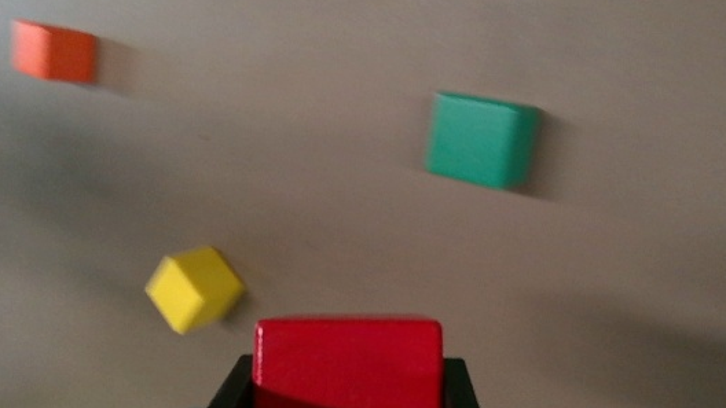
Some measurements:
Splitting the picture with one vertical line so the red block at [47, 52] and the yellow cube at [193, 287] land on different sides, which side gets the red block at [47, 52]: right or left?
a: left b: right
a
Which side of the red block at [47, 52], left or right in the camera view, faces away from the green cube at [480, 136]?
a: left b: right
a
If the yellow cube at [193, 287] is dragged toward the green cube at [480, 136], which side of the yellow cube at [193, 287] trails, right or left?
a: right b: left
b
